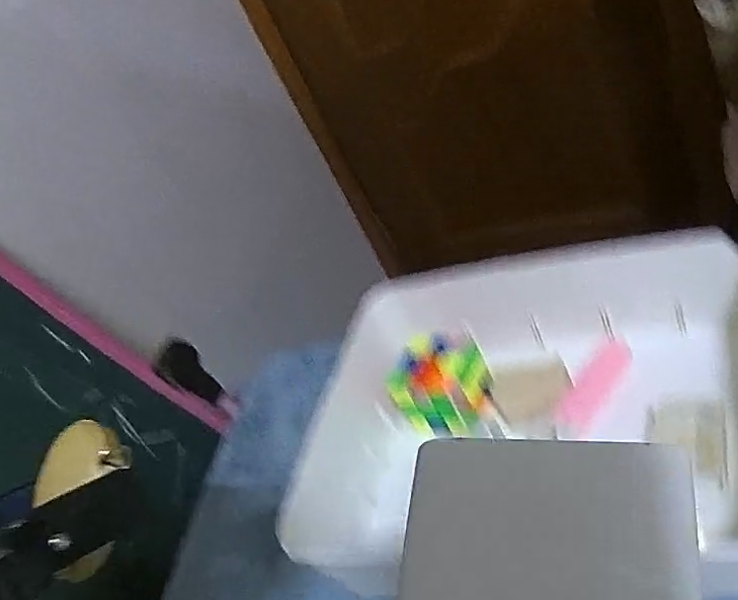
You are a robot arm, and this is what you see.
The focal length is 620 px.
> For this image, determine the depth of the surface at 140,249. [cm] Reply in plain English.
102.8 cm from the camera.
> Give the depth of the surface at 284,281 relative to the camera. [cm] Reply in plain English.
136.2 cm or so.
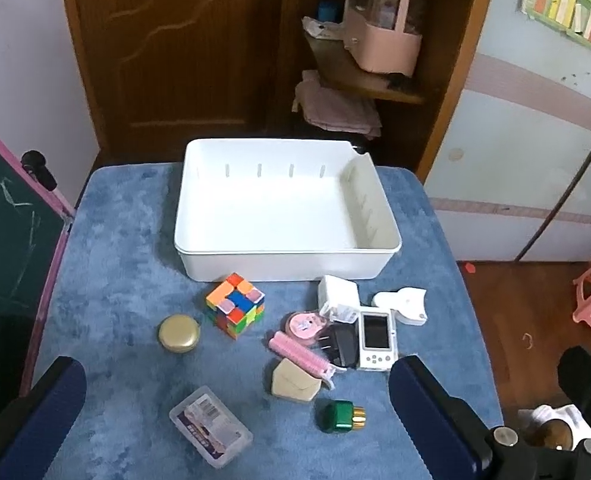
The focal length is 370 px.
> For this image, determine the depth of the surface at 122,426. [cm] Reply in plain English.
35.2 cm from the camera.
> Give the depth of the surface at 62,18 relative to the camera. [cm] Reply in plain English.
96.1 cm or so.
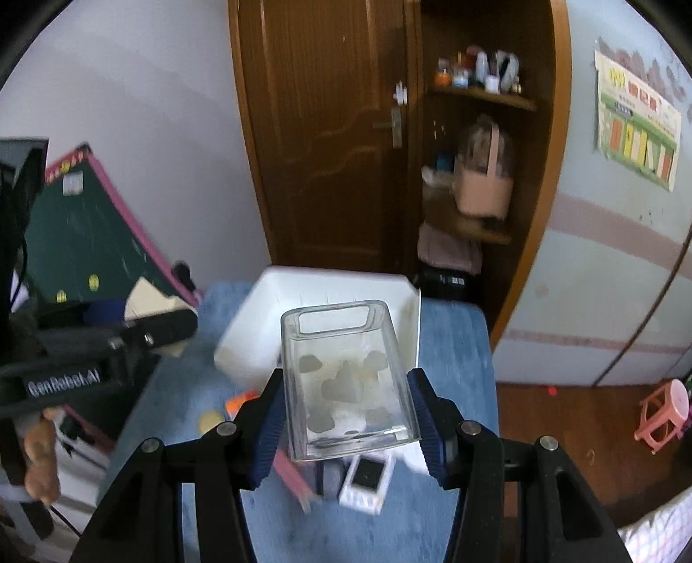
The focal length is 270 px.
> For this image, determine the depth of the surface at 288,195. [cm] Reply in plain English.
141.9 cm from the camera.
> Give the depth of the surface at 451,358 relative to the camera. [cm] Reply in plain English.
43.9 cm or so.
